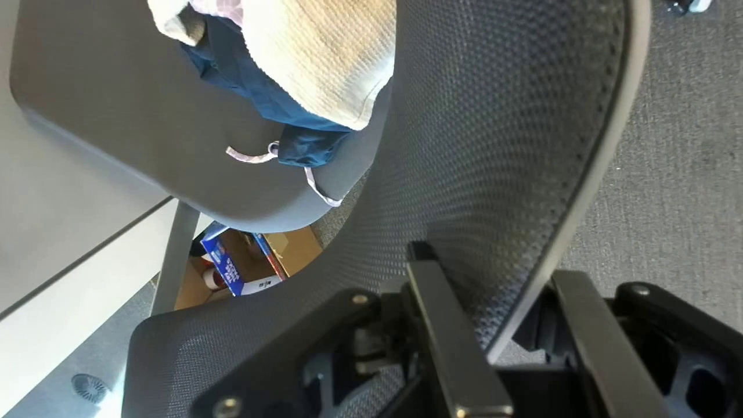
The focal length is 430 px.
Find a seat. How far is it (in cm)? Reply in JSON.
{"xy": [107, 86], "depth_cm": 57.7}
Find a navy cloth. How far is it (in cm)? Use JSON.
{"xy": [223, 61], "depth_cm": 43.1}
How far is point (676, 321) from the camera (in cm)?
10.8
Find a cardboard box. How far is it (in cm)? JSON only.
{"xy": [295, 247], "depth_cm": 134.2}
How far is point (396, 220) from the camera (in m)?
0.192
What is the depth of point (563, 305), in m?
0.108
